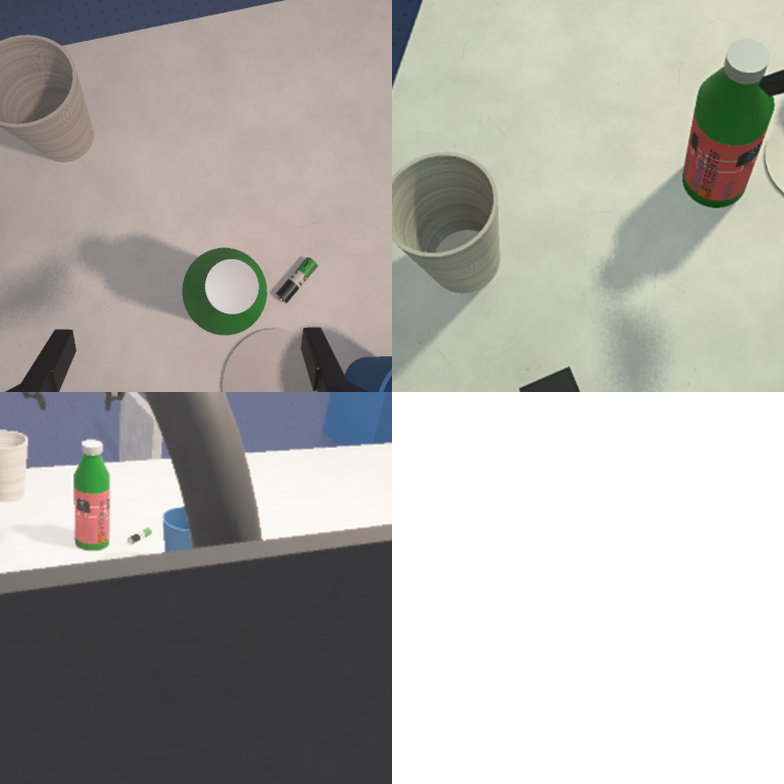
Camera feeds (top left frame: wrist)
Projected onto the approach axis, the distance from the fingertips to the battery at pixel (x=296, y=280) comes to 8.0 inches.
The gripper-frame vertical offset from the gripper line to the coaster at pixel (x=268, y=364) comes out to 7.2 inches down.
The along-axis distance from the fingertips to the bottle at pixel (x=224, y=291) works out to 2.5 inches.
Centering the tool tip on the cup at pixel (x=32, y=93) calls for a sideways translation of 6.6 inches left.
The depth of the coaster at pixel (x=268, y=364) is 14.5 inches.
